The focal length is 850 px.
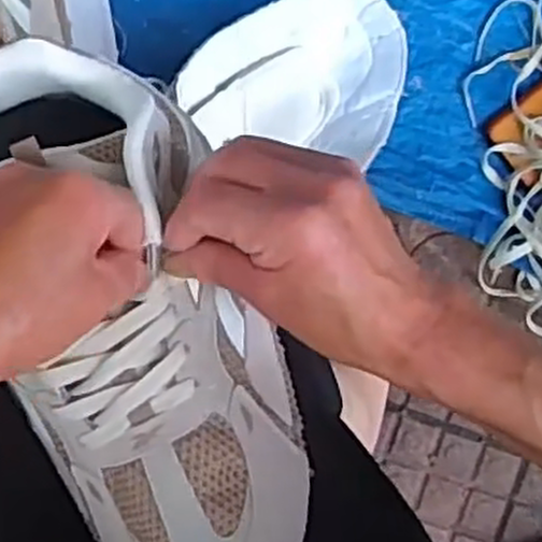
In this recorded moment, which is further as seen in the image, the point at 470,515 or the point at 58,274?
the point at 470,515

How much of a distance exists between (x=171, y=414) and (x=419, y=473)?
0.463 m

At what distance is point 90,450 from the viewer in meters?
0.355

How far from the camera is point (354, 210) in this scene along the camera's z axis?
0.301 metres

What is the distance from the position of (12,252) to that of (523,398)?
0.623 ft

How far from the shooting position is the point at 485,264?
738 millimetres

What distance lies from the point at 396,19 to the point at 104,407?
0.474 metres

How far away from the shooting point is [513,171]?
732 millimetres

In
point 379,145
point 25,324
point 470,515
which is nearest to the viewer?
point 25,324

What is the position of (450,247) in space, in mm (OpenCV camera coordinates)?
(157, -20, 744)

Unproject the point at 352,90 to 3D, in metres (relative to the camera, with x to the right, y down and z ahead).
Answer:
(0.068, -0.152, 0.709)

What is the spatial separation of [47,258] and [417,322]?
0.138m

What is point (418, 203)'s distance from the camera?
0.732 metres

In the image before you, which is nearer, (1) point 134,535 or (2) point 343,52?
(1) point 134,535

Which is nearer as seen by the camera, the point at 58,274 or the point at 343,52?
the point at 58,274

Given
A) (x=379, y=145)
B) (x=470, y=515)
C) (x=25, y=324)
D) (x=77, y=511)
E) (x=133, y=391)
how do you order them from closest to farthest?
(x=25, y=324) → (x=133, y=391) → (x=77, y=511) → (x=379, y=145) → (x=470, y=515)

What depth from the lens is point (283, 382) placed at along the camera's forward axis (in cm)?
39.2

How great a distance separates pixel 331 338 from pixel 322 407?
4.86 inches

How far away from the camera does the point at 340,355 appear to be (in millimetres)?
317

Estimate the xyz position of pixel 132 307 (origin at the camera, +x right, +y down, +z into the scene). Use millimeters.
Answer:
(-55, 14, 344)

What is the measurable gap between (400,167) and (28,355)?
51.7 centimetres

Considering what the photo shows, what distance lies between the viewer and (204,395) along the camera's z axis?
35.8 cm

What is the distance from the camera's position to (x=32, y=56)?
35.7cm
